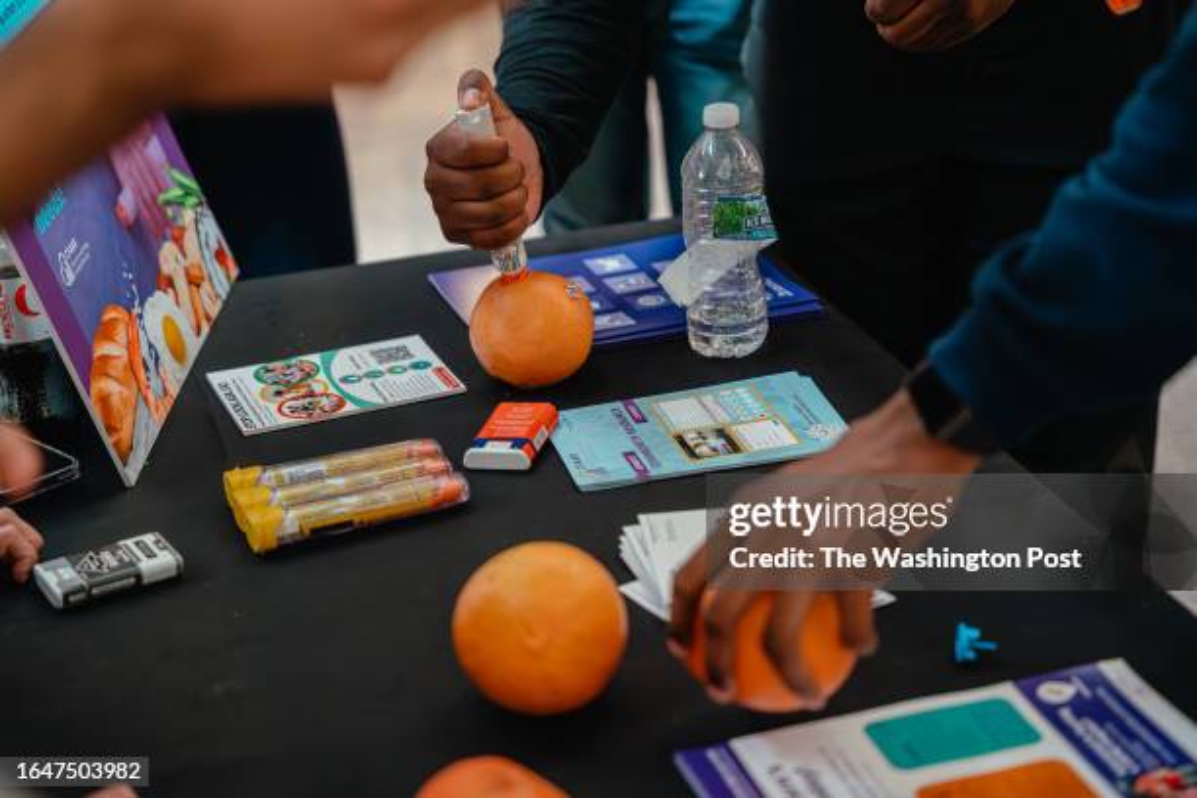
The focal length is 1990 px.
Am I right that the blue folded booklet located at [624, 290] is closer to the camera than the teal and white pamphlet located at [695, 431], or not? no
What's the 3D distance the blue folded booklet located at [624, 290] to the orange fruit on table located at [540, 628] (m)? 0.55 m
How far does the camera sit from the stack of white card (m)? 1.19 m
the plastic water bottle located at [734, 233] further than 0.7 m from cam yes
